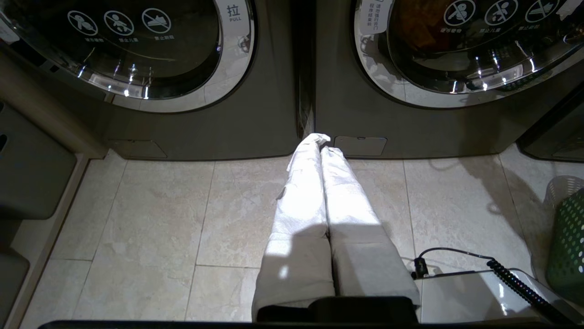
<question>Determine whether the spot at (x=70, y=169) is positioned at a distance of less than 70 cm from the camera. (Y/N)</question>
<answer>N</answer>
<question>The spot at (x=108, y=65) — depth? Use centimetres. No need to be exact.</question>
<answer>Approximately 70 cm</answer>
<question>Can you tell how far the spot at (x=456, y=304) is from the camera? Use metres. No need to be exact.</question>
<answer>Approximately 0.62 m</answer>
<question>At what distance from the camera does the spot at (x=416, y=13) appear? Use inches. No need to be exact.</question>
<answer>Approximately 22 in</answer>
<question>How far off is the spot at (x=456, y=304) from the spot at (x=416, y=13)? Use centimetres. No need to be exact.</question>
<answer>Approximately 59 cm</answer>
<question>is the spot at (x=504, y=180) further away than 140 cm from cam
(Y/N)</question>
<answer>N</answer>
